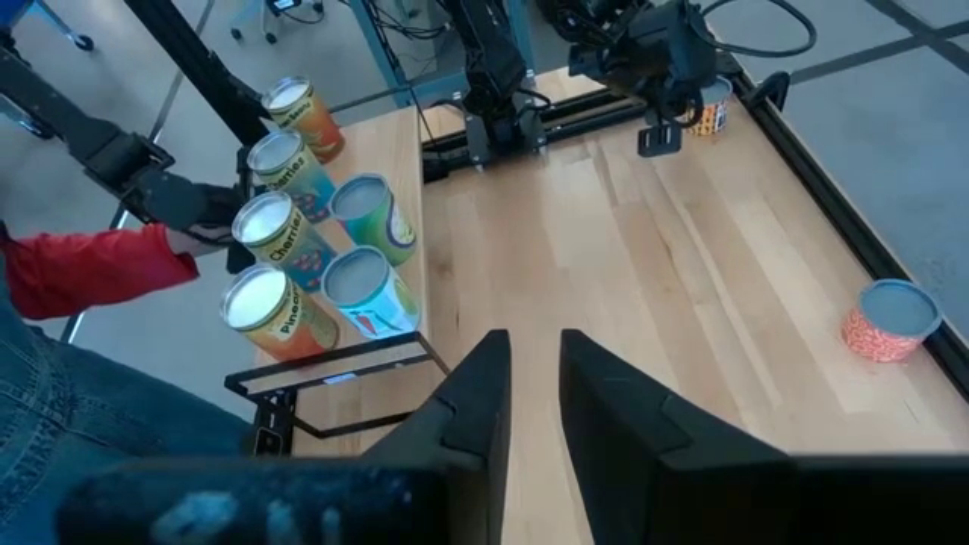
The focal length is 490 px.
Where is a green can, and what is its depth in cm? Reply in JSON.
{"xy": [365, 209], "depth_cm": 48.8}
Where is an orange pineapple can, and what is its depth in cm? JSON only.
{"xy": [297, 111], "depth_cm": 62.1}
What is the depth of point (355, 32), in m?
3.046
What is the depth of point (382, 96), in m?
2.482
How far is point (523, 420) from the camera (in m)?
0.558
